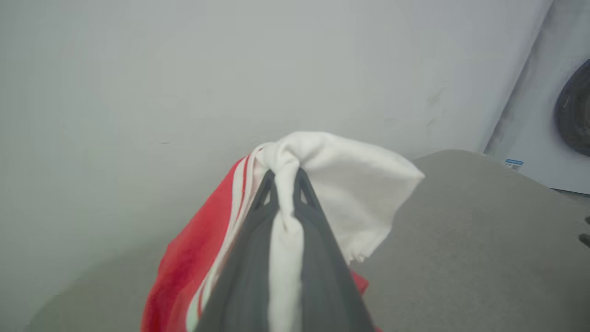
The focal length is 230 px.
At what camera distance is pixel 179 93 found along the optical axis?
1.422 ft

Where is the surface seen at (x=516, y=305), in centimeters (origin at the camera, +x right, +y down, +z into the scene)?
(33.6, 22.1, 31.6)

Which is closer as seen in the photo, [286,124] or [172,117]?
[172,117]

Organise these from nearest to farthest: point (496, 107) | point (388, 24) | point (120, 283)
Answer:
point (120, 283) < point (388, 24) < point (496, 107)

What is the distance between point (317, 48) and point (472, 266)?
1.680 ft

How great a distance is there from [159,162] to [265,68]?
0.991 feet

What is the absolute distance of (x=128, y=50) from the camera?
37.2 centimetres

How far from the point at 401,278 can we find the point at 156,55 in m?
0.56

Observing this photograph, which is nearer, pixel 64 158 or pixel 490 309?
pixel 490 309

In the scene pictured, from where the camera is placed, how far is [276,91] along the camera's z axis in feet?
1.65

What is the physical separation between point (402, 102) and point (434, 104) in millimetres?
145

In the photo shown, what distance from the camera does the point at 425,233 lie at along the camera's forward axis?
436mm

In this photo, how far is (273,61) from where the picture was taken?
0.47 meters

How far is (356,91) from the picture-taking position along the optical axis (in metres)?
0.58

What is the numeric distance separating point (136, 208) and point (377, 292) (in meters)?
0.52

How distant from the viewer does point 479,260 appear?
38.3 cm

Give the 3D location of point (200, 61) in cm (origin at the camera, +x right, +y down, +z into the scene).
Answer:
(-17.7, -18.6, 42.1)

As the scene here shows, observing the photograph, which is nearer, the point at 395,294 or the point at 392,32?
the point at 395,294

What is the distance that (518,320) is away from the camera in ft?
0.98

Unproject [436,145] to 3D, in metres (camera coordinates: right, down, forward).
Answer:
(0.525, -0.055, 0.824)

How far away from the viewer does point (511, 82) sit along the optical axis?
829 millimetres

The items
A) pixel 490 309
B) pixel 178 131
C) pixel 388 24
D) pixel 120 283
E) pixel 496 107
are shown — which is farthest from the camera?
pixel 496 107

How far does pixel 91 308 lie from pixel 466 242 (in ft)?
2.15
